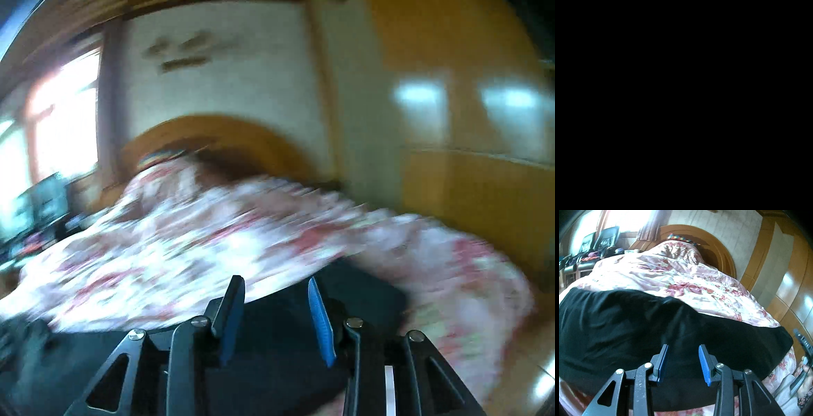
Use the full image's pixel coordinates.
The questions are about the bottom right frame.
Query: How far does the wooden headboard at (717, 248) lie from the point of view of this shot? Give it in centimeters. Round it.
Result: 139 cm
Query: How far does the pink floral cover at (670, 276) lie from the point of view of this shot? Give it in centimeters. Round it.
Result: 43 cm
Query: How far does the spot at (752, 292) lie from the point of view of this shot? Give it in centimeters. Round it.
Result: 127 cm
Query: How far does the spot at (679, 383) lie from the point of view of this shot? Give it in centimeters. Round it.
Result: 12 cm
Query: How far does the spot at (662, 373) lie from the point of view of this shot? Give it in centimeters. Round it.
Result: 7 cm
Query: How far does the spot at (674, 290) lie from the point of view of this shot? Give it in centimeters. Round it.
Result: 36 cm
